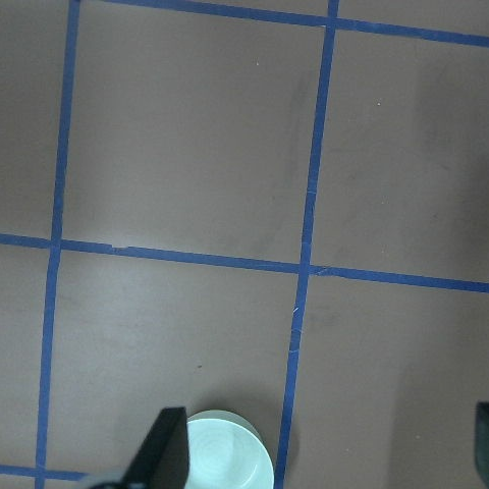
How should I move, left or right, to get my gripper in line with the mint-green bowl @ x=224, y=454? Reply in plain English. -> From what I can see, left.
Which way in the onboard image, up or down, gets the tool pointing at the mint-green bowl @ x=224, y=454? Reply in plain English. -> It has to go down to point at the mint-green bowl @ x=224, y=454.
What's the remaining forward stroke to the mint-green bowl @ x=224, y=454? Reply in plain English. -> 0.307 metres ahead.
